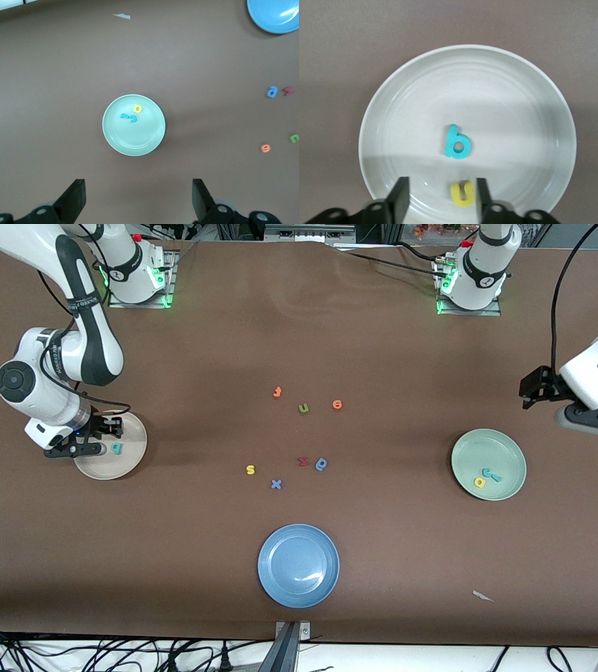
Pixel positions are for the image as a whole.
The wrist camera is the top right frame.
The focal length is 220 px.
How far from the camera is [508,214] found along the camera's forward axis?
11.1cm

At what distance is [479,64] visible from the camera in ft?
0.636

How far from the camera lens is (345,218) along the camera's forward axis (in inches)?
4.37

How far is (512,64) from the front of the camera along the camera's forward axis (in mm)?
186

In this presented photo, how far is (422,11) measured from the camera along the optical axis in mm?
196

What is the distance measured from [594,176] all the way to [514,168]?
8.8cm

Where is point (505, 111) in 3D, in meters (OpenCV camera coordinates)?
(0.056, 0.000, 0.209)

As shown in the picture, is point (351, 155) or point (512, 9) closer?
point (512, 9)

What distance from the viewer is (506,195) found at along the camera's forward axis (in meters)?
0.226

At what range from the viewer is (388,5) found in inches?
7.72

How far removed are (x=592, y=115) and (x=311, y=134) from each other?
0.934ft

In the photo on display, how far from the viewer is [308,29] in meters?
0.203

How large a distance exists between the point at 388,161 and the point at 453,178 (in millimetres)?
68

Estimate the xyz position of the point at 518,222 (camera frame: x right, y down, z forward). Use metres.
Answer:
(0.036, 0.057, 0.109)

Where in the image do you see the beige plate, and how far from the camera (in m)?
(501, 99), 0.206 m

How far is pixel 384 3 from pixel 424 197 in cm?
19.4

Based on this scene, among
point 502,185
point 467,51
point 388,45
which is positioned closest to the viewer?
point 467,51

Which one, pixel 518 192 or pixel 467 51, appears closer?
pixel 467 51
